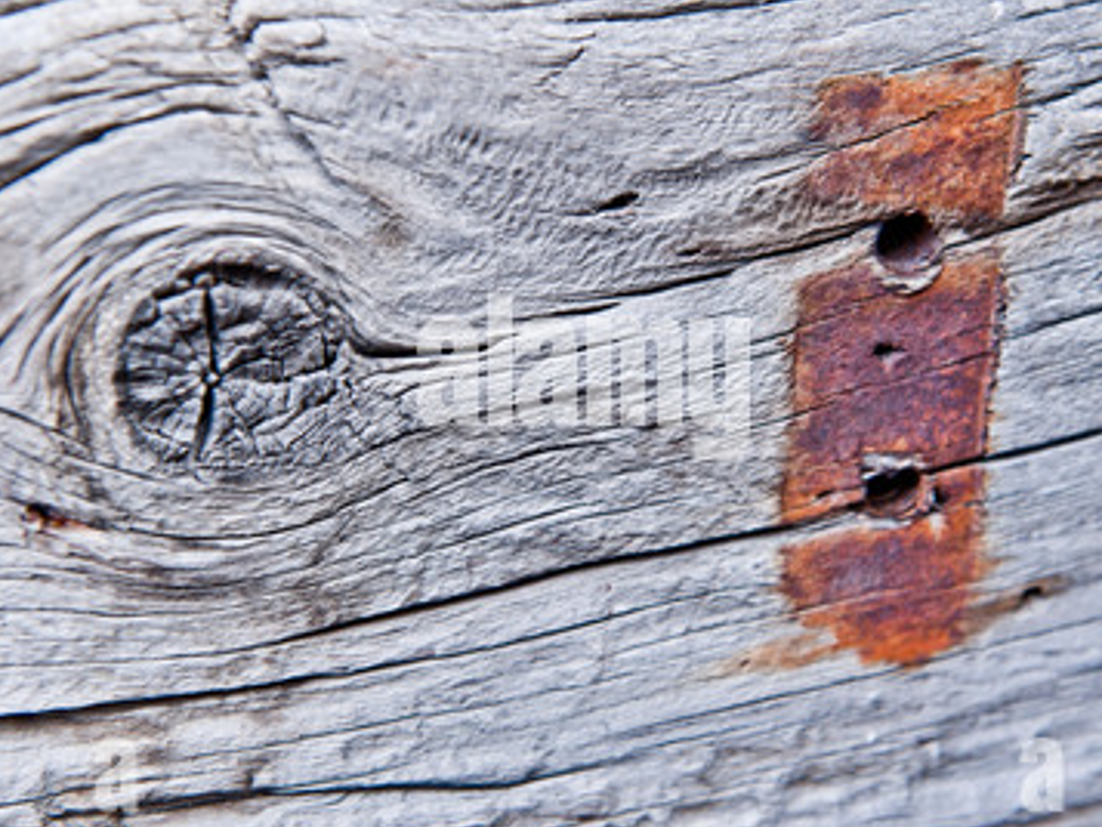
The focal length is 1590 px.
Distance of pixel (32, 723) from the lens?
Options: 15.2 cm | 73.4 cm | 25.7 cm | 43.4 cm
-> 25.7 cm
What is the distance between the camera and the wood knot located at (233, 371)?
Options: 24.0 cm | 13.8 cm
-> 24.0 cm
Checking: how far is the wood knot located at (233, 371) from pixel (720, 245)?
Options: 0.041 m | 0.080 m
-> 0.080 m
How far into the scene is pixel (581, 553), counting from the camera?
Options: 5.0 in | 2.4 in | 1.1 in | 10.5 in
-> 10.5 in
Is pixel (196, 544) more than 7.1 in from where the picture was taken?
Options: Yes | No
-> Yes
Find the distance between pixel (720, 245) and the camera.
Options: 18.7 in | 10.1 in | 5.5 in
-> 10.1 in
